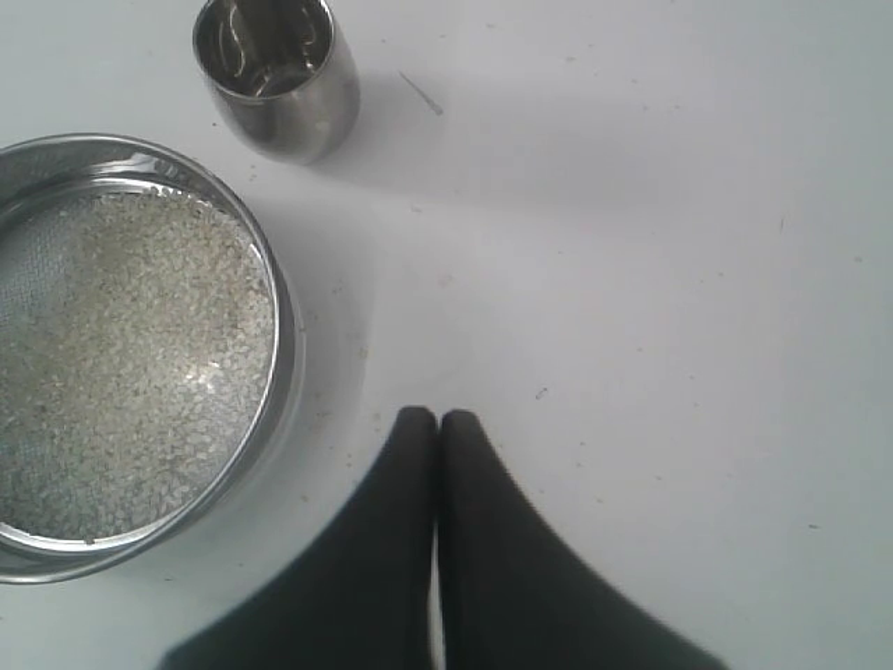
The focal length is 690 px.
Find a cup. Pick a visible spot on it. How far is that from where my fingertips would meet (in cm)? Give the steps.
Where the fingertips would meet: at (441, 491), depth ≈ 12.0 cm
Cup: at (278, 73), depth ≈ 40.9 cm
Ahead = object depth - fingertip depth = 40.9 - 12.0 = 28.9 cm
Right of the fingertips ≈ -9.8 cm
Down from the fingertips ≈ -17.1 cm
Straight-line distance = √(ahead² + right² + down²) = √(28.9² + (-9.8)² + (-17.1)²) = 35.0 cm
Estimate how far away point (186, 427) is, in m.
0.375
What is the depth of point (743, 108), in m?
0.415
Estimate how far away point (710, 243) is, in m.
0.391
